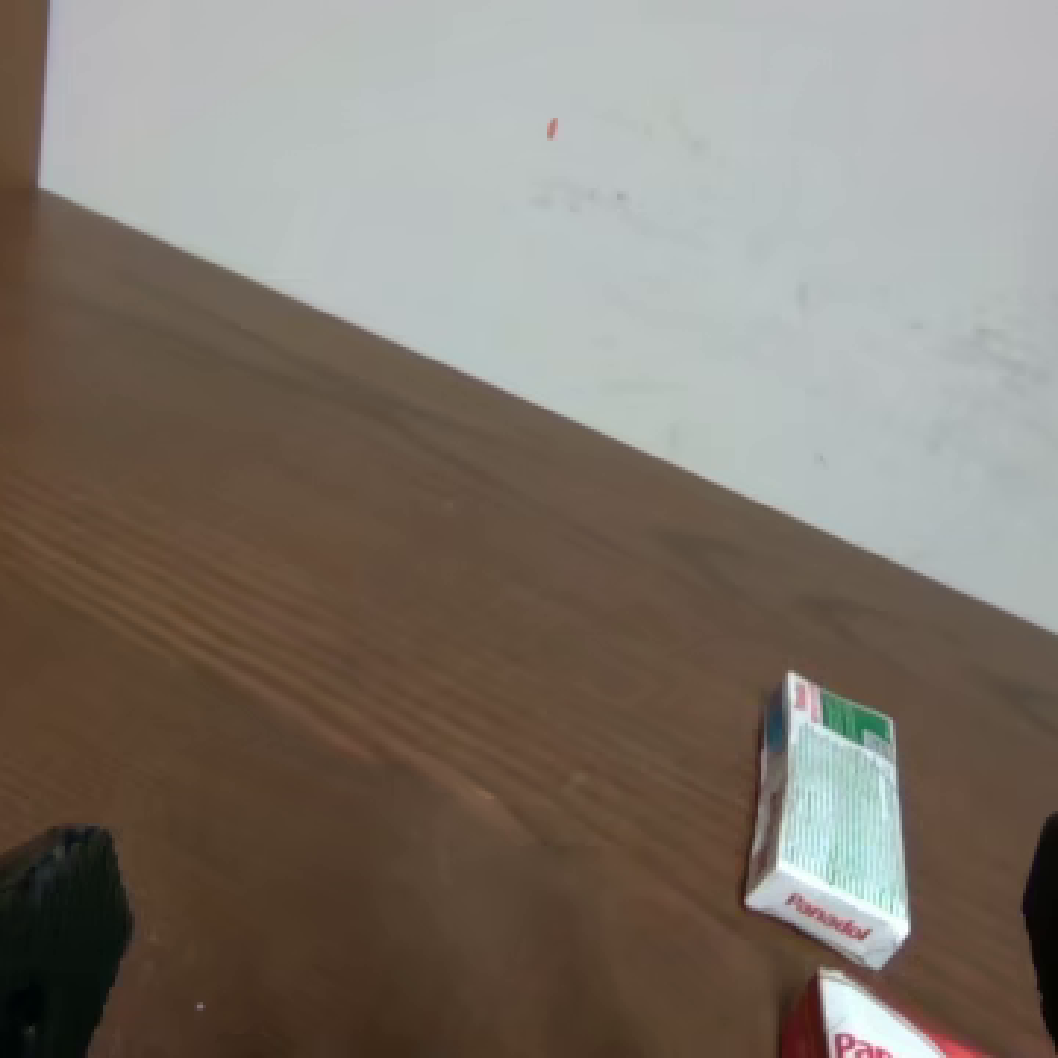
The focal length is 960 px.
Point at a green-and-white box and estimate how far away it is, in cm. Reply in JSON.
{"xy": [830, 847], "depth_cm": 32.4}
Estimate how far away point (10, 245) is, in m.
0.591
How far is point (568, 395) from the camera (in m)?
0.636
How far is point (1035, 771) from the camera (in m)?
0.465
